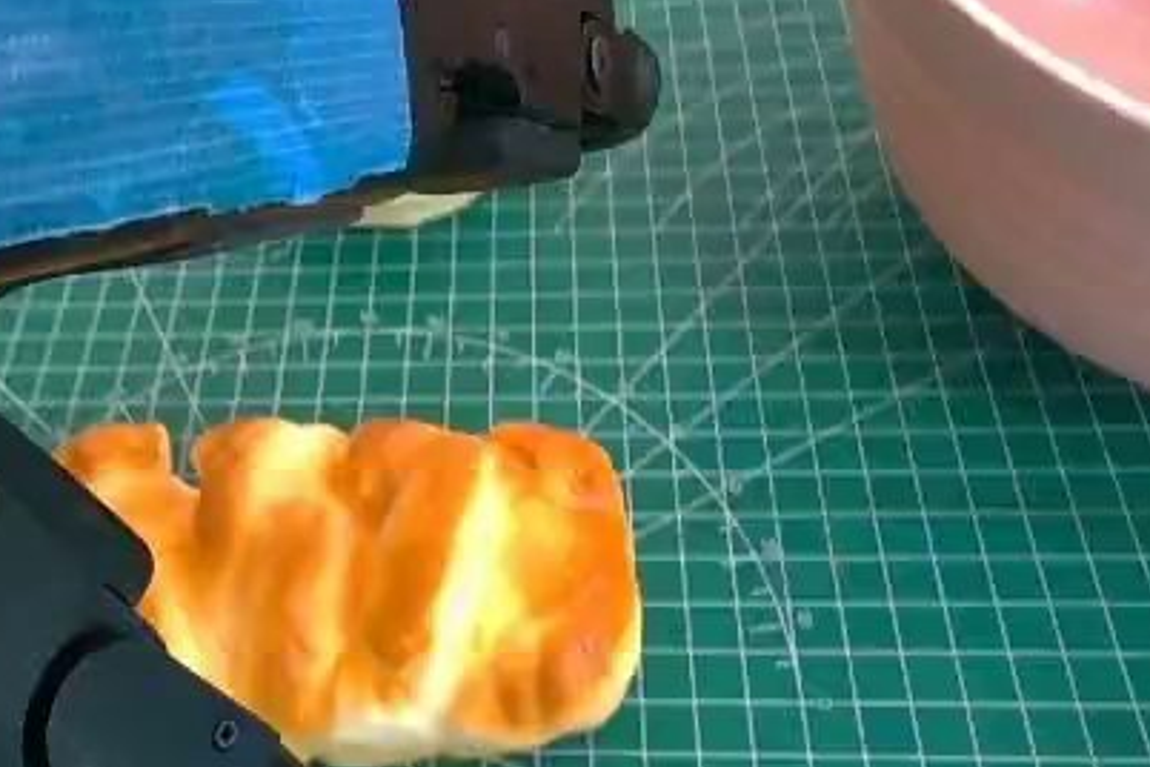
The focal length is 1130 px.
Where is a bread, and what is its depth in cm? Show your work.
Position in the image: (407, 590)
Edges: (350, 436), (350, 765)
Size in pixels = 765 − 436 = 329 px
Real size ≈ 5.7 cm
Depth = focal length × real size / size in pixels = 1130 × 5.7 / 329 = 19.6 cm
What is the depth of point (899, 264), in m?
0.263
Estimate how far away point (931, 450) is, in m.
0.234
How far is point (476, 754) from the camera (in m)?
0.191
